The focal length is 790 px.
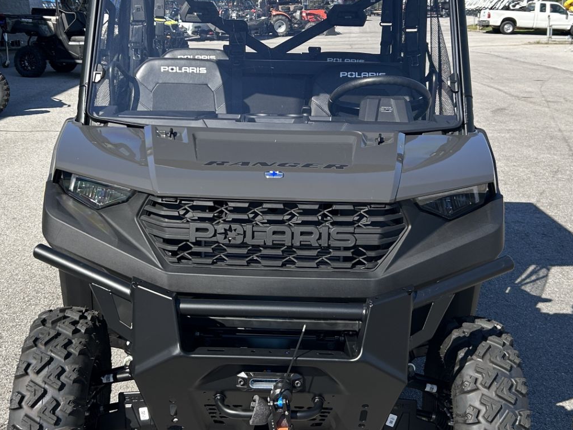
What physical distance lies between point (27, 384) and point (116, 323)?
35 cm

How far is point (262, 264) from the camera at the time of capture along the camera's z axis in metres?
2.42

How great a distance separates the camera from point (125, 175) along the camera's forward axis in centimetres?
253

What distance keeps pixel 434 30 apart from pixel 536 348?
184cm

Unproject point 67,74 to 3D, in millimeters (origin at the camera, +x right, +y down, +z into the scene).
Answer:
(-5129, -3296, 18062)

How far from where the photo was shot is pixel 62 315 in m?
2.78

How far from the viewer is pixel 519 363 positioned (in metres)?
2.69

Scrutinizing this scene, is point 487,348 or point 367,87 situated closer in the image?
point 487,348

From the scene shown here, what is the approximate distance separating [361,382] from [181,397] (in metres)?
0.56

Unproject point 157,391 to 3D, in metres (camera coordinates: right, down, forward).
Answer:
(-0.40, 0.54, 2.43)

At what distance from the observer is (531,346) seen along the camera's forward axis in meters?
4.26

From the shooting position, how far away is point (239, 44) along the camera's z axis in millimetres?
3550

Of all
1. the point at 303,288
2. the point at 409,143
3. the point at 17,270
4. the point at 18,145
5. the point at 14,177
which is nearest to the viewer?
the point at 303,288

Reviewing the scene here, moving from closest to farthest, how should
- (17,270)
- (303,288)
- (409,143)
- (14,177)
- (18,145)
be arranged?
1. (303,288)
2. (409,143)
3. (17,270)
4. (14,177)
5. (18,145)

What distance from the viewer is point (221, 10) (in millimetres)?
3504

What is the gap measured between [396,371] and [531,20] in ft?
114

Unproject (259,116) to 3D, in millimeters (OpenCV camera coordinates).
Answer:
(-113, -411, 3250)

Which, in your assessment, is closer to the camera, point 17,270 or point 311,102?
point 311,102

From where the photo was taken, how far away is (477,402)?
8.53ft

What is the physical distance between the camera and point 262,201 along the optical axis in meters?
2.43

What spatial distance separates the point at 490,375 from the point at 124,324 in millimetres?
1220

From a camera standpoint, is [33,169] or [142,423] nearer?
[142,423]

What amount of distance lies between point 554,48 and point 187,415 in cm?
2666
